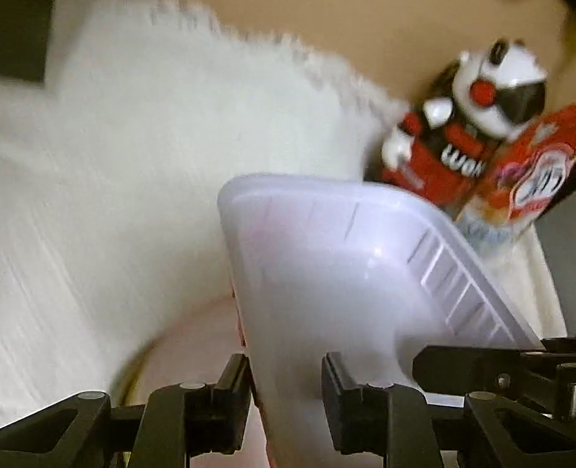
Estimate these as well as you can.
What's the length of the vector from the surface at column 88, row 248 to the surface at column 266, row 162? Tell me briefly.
Around 19.8 cm, point to point.
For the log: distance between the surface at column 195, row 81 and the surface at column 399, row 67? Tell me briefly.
Around 23.2 cm, point to point.
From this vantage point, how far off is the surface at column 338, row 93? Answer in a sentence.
I'd estimate 50.1 cm.
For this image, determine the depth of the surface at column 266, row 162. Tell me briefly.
Somewhere near 46.3 cm.
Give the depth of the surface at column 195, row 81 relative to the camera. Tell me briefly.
Roughly 41.5 cm from the viewpoint.
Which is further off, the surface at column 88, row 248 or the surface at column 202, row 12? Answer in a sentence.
The surface at column 202, row 12 is further away.
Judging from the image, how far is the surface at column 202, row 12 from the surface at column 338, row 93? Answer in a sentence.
They're about 17.7 cm apart.
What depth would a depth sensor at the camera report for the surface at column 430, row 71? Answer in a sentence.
Its depth is about 49.8 cm.
